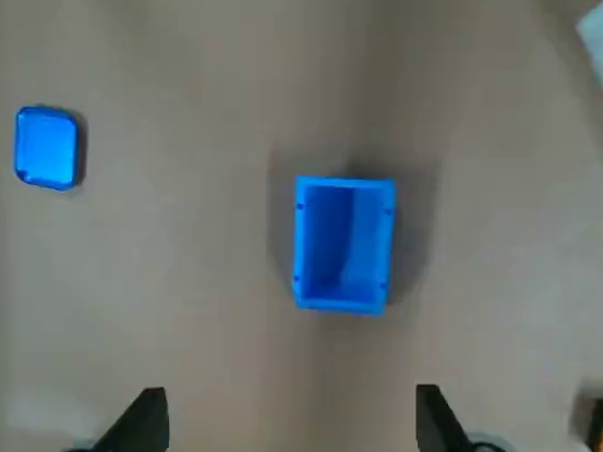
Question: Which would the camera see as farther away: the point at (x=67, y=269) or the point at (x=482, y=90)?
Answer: point at (x=67, y=269)

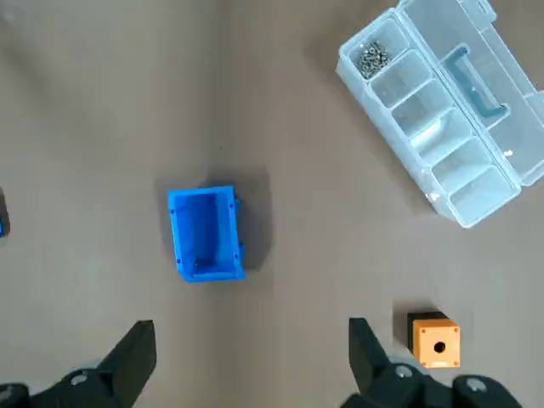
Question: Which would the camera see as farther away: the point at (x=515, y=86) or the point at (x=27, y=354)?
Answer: point at (x=27, y=354)

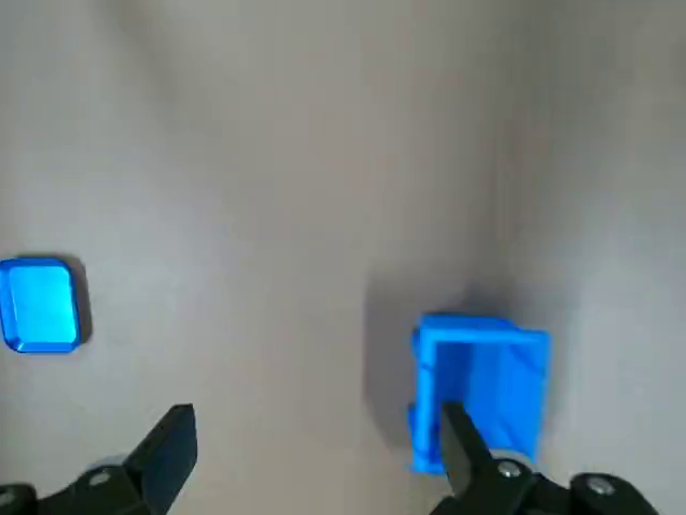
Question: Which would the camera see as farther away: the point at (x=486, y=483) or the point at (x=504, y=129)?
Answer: point at (x=504, y=129)

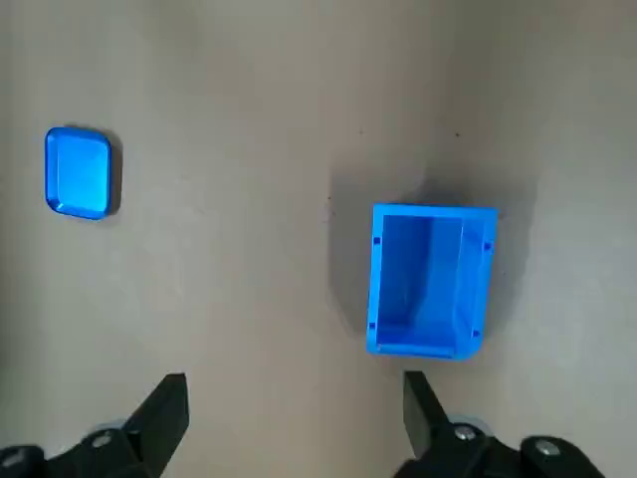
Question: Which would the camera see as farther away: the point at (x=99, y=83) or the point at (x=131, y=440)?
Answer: point at (x=99, y=83)

